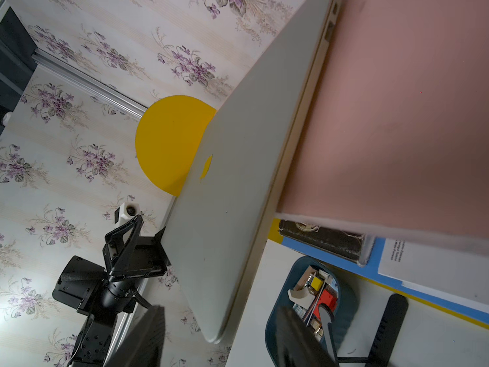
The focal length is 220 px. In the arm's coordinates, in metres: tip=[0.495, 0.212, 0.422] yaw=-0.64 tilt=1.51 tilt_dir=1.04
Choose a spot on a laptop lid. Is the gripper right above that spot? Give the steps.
Laptop lid: pixel (233, 200)
Where the gripper would land: (225, 320)
Gap right in the picture: about 0.013 m
Gap up in the picture: about 0.068 m
Picture right, in the arm's axes = (cos(yaw), sin(yaw)) = (cos(-0.64), sin(-0.64)) = (0.802, -0.597)
Picture up, in the arm's axes = (-sin(yaw), cos(yaw)) = (0.597, 0.802)
Move = gap right * picture right + gap up * picture up = 0.013 * (0.802, -0.597) + 0.068 * (0.597, 0.802) = (0.051, 0.047) m
Goal = tip + move = (0.495, 0.212) + (0.051, 0.047) = (0.546, 0.259) m
Distance to move = sqrt(0.051^2 + 0.047^2) = 0.069 m
Lined up (within 0.02 m)? 0.069 >= 0.02, so no
